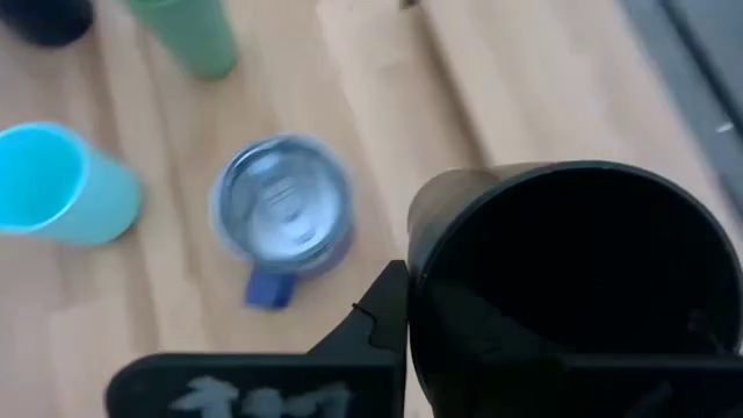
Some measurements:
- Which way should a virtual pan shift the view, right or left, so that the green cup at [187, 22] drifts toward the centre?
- Left.
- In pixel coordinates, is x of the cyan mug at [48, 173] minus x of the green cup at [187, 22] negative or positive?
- Negative.
